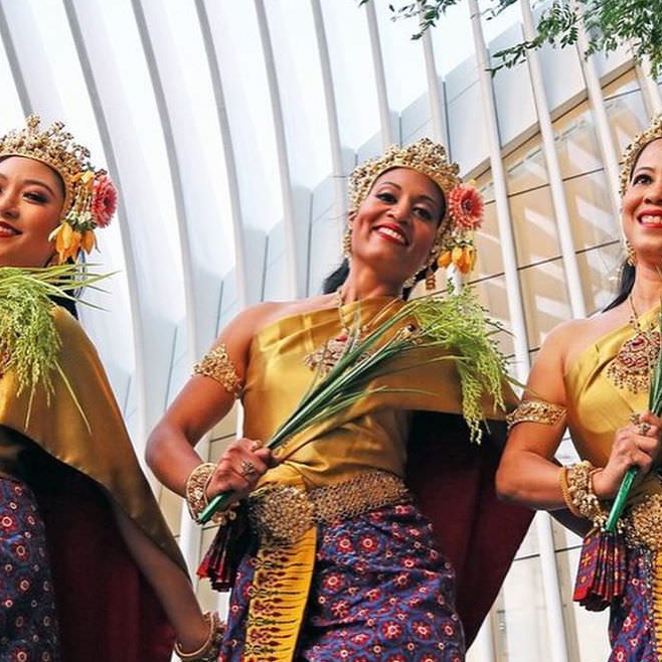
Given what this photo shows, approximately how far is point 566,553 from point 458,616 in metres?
7.97

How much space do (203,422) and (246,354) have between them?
0.20 meters

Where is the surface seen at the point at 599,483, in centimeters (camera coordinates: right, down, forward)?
(56, 32, 348)

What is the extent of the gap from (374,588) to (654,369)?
777 mm

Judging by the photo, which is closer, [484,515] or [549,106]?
[484,515]

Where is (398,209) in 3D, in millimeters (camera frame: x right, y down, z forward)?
(166, -297, 4073)

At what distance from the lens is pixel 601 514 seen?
3495mm

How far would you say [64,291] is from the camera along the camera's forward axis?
3.88 metres

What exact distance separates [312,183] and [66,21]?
3.11 metres

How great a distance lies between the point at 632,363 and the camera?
147 inches

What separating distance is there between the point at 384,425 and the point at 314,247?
8.95 m

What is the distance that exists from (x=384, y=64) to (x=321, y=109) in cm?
63

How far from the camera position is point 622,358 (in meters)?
3.76

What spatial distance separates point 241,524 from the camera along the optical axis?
3.64 m

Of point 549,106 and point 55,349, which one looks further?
point 549,106

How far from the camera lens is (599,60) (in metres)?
13.0

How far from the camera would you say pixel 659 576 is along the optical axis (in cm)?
344

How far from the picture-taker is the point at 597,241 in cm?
1257

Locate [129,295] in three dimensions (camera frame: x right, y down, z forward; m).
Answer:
(-1.50, -0.26, 12.34)

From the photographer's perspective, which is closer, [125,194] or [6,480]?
[6,480]

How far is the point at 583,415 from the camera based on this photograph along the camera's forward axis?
12.4ft
